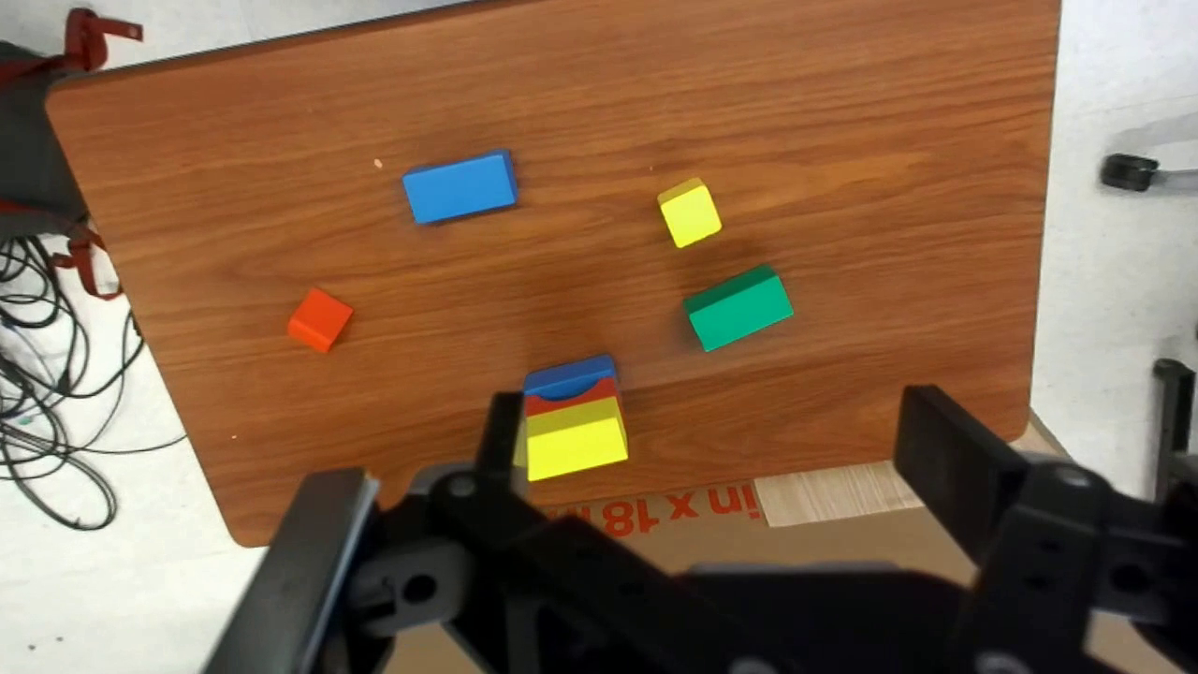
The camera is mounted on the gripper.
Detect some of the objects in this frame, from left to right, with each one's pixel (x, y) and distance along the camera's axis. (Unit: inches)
red block: [319, 320]; 17.4 in
blue rectangular block: [487, 182]; 15.5 in
blue rectangular block: [567, 381]; 17.5 in
yellow block: [591, 434]; 15.3 in
yellow block: [689, 211]; 15.7 in
cardboard box: [720, 523]; 18.8 in
green block: [755, 300]; 16.6 in

